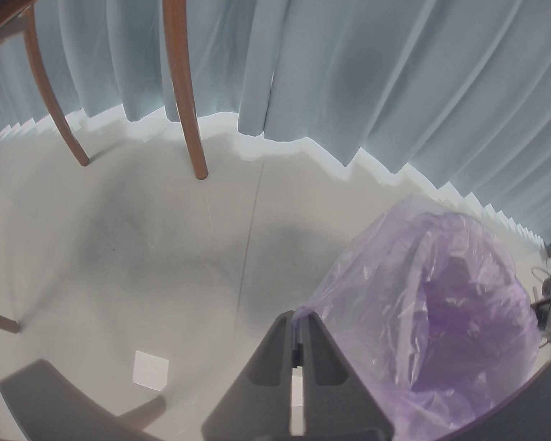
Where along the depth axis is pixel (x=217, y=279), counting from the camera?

11.5 inches

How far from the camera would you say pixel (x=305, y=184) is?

16.5 inches

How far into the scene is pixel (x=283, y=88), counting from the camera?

12.6 inches

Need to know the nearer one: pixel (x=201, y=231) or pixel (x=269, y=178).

pixel (x=201, y=231)

